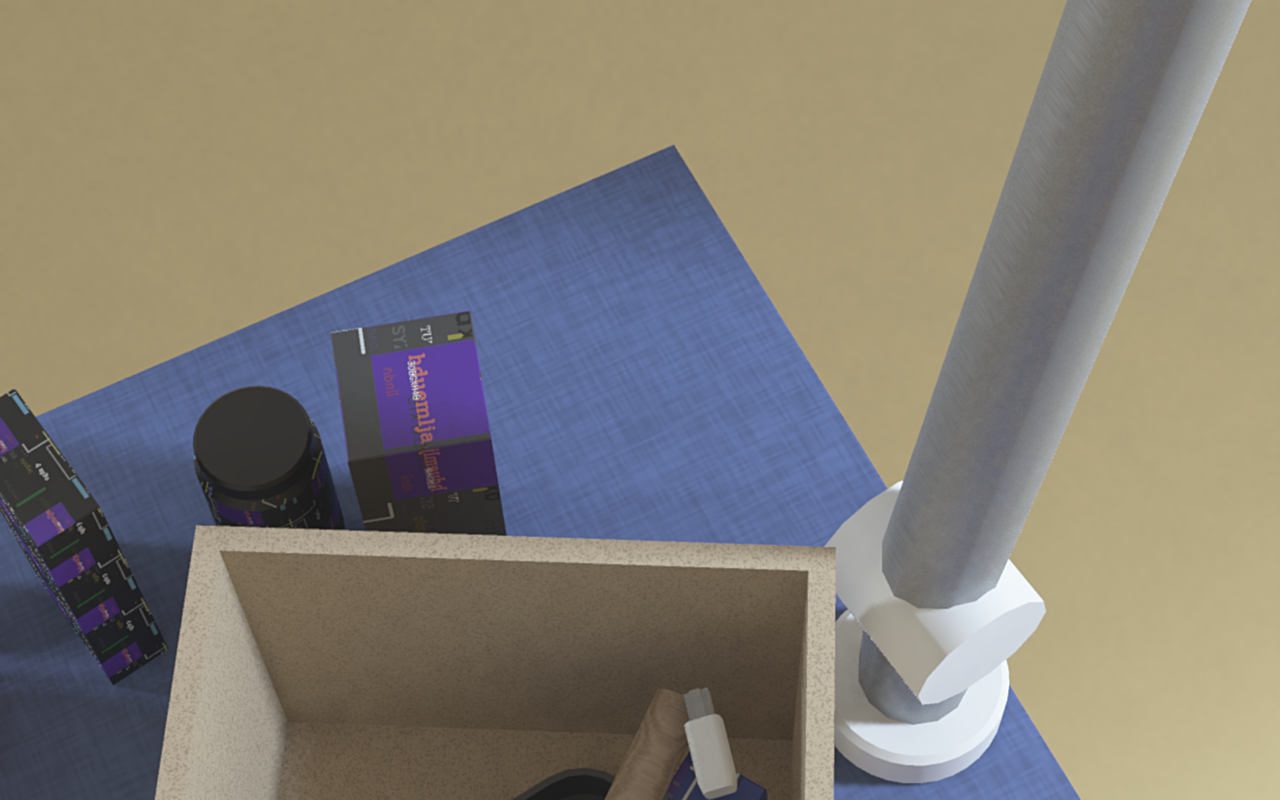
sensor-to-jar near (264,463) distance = 1270 mm
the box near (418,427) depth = 1194 mm
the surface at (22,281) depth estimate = 2480 mm
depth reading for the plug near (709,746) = 1141 mm
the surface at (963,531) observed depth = 1102 mm
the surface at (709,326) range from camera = 1447 mm
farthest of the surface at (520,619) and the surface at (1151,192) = the surface at (520,619)
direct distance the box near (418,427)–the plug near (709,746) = 212 mm
